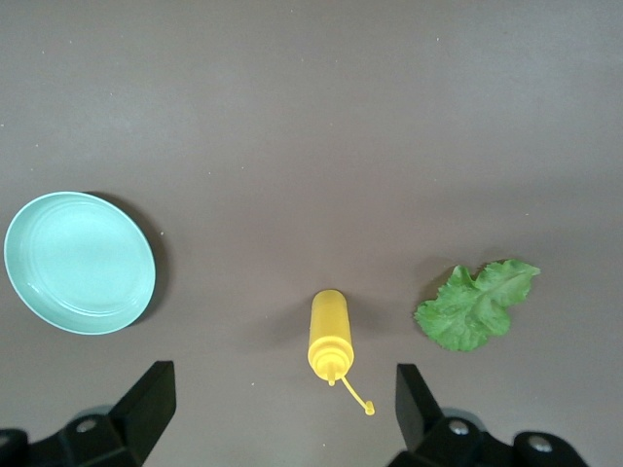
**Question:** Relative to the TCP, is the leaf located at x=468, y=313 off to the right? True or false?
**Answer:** true

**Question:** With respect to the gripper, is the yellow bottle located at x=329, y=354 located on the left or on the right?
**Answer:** Easy: right.

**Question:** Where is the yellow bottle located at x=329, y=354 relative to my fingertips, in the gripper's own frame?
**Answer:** It's 2.8 cm to the right, 8.3 cm down and 20.2 cm forward in the gripper's frame.

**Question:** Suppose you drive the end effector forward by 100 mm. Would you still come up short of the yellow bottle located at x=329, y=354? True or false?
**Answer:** true

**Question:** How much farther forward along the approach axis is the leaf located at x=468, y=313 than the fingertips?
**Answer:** 33.4 cm or so.

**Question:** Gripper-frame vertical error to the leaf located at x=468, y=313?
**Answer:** For the arm to point straight at the leaf located at x=468, y=313, its up/down shift in the tool frame is 8.6 cm down.

